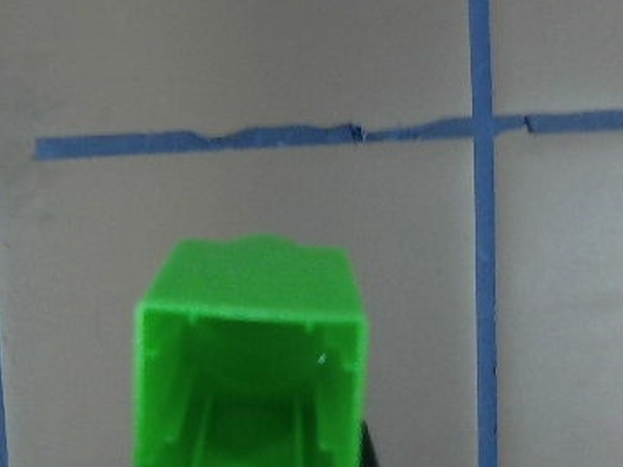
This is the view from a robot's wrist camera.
**Question:** What distance separates the surface at (128, 7) from the camera? Tell me briefly.
**Answer:** 35.5 centimetres from the camera.

**Question:** Check if the surface at (539, 452) is closer to camera than the surface at (217, 386). (yes/no)
**Answer:** no

**Question:** What distance is the surface at (325, 404) from the camera at? Tell me briefly.
**Answer:** The depth is 19.5 centimetres.

**Question:** How far does the camera sit from the surface at (569, 129)? Tell me briefly.
**Answer:** The camera is 39.4 centimetres from the surface at (569, 129).

**Question:** Which is the more distant of the surface at (217, 351) and the surface at (594, 221)? Tell me briefly.
**Answer:** I think the surface at (594, 221).

**Question:** Based on this photo, what's the distance between the surface at (217, 386) and the surface at (217, 351)? Tell me briefly.
**Answer:** It's about 1.3 centimetres.

